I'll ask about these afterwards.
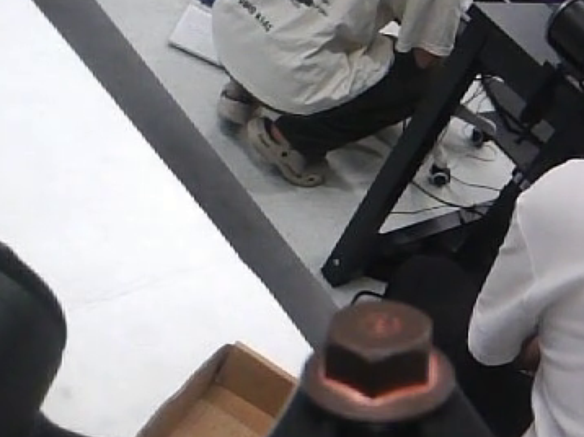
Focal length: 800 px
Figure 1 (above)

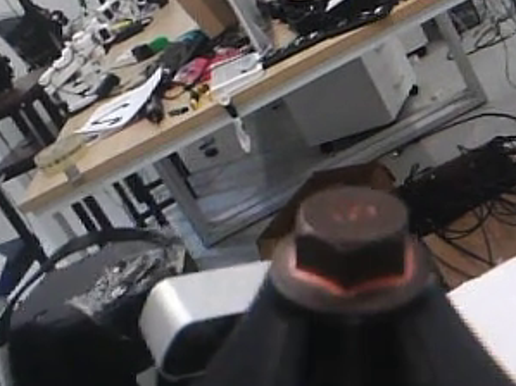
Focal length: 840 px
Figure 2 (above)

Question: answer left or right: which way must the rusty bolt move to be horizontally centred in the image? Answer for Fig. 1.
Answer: Left.

